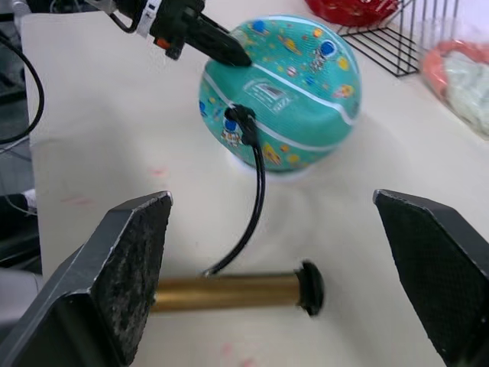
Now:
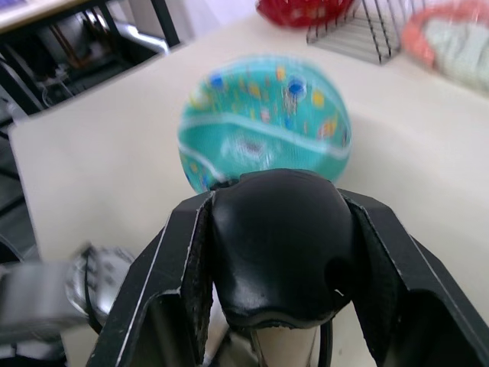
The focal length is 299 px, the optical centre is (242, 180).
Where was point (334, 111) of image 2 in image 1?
[354, 79]
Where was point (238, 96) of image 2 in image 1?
[273, 44]
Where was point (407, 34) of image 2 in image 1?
[430, 56]
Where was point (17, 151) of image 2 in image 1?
[26, 38]
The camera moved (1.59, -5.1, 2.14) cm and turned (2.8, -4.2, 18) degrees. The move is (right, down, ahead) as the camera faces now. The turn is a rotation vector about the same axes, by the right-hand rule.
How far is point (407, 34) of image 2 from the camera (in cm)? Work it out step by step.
Match in image 1: (430, 56)
Lens distortion: small
Corrected for the turn = (430, 56) rotated by (-2.8, 4.2, -18) degrees = (409, 11)
Parallax in y = 11 − 34 = -23 px
Pixels from centre = 11 − 180 = -169 px
Depth = (focal length × move down − pixels from centre × move ahead) / parallax = (299 × (-5.1) − (-169) × 2.14) / (-23) = (-1524.9 − (-361.66)) / (-23) = -1163.24 / (-23) = 50.6 cm
